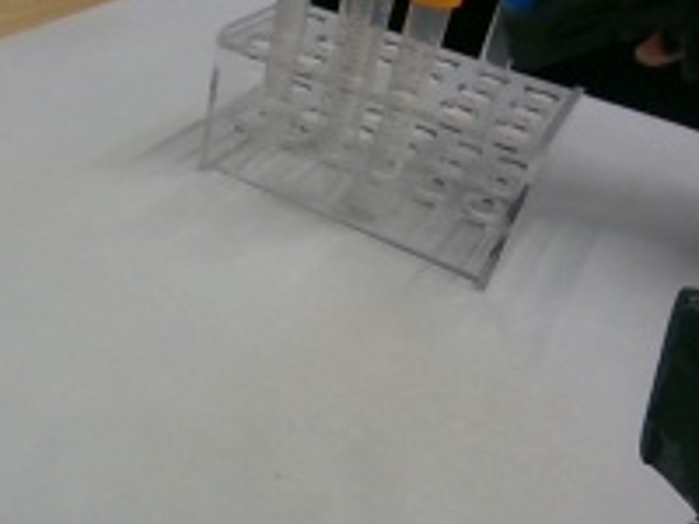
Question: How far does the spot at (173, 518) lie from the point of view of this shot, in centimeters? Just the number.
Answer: 22.0

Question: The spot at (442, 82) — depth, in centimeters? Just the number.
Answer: 36.3

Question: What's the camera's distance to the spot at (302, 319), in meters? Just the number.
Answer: 0.310

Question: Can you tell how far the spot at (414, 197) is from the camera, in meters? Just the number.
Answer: 0.360

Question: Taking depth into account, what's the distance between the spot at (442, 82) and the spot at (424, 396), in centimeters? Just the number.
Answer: 15.1

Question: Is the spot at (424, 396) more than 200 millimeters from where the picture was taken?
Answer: yes

